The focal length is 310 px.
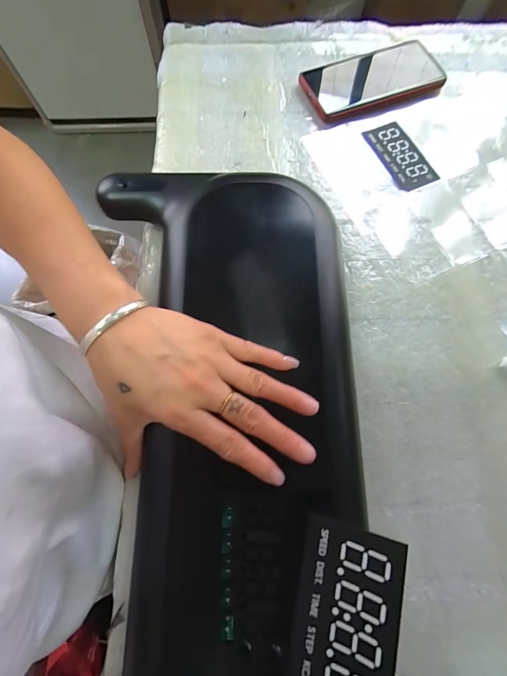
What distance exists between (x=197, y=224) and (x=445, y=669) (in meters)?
0.40

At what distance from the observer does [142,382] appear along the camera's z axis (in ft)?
0.65

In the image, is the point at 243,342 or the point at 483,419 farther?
the point at 483,419

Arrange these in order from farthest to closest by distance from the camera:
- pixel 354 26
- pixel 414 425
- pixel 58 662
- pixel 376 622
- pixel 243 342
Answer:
pixel 58 662 > pixel 354 26 > pixel 414 425 > pixel 243 342 > pixel 376 622

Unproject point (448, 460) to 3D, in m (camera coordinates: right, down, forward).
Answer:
(0.161, 0.101, 0.254)

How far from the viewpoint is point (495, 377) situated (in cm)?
27.3

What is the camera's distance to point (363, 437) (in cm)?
25.7

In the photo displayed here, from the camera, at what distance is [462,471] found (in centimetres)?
25.3

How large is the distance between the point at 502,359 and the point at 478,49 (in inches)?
16.63

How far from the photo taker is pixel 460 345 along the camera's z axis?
28.1cm

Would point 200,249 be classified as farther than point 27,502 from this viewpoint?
Yes

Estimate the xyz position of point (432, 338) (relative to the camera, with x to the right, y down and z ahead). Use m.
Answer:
(0.164, 0.001, 0.283)

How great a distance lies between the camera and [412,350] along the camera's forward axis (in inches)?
11.06

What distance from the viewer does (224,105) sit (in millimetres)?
365

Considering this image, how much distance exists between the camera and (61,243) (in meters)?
0.21

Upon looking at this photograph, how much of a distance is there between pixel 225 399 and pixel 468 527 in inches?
8.55

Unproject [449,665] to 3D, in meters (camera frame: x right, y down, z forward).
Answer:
(0.135, 0.225, 0.211)

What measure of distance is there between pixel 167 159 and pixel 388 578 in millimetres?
406

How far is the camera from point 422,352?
28.0 centimetres

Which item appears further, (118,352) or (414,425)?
(414,425)

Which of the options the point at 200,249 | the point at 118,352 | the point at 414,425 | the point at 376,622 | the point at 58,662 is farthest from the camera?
the point at 58,662

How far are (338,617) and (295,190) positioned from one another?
300mm
